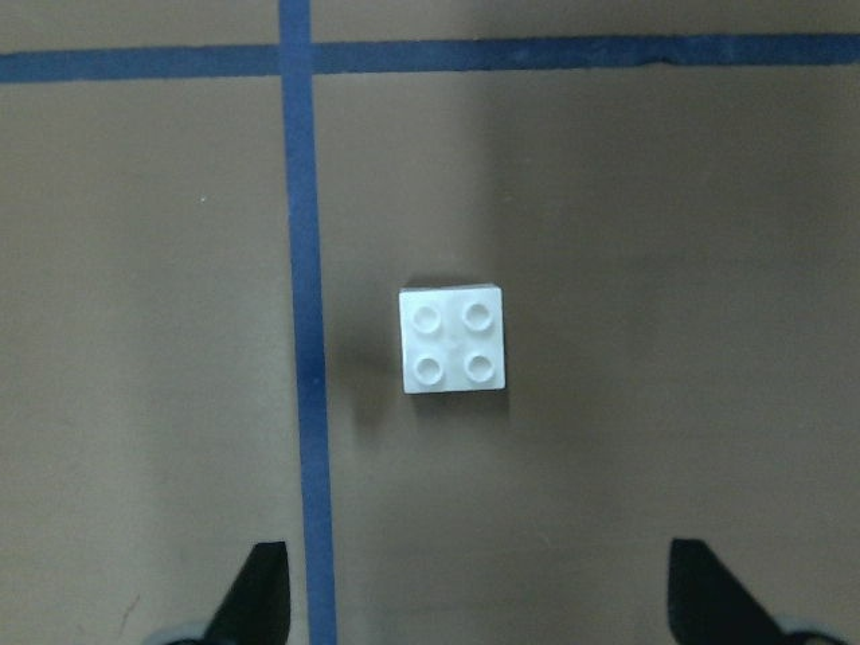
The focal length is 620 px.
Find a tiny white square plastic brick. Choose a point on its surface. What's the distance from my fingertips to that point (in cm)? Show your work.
Where the fingertips would meet: pixel (481, 548), depth ≈ 16.0 cm
Tiny white square plastic brick: pixel (452, 329), depth ≈ 18.8 cm
Ahead = object depth - fingertip depth = 18.8 - 16.0 = 2.8 cm
Right of the fingertips ≈ -0.7 cm
Down from the fingertips ≈ -5.6 cm
Distance = √(ahead² + right² + down²) = √(2.8² + (-0.7)² + (-5.6)²) = 6.3 cm
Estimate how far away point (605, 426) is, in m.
0.199
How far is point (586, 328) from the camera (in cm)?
19.6
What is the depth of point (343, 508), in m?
0.201
